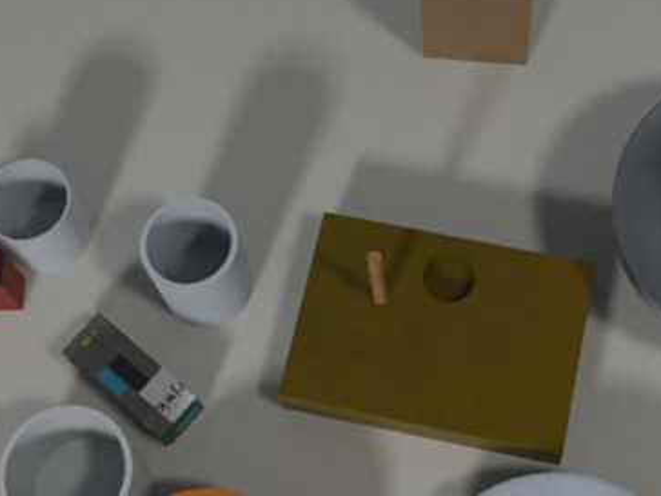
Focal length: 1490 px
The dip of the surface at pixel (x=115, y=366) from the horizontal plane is 0°.
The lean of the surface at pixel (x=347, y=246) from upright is 90°.
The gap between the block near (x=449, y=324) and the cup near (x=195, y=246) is 3.3 centimeters.
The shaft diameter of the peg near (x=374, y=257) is 0.7 centimeters.
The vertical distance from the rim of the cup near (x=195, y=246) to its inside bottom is 6.3 centimeters.
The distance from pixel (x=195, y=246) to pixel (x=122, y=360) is 8.1 centimeters.
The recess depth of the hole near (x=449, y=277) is 1.0 centimeters.
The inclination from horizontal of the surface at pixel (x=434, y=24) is 90°.
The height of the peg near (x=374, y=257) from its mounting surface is 6.6 centimeters.
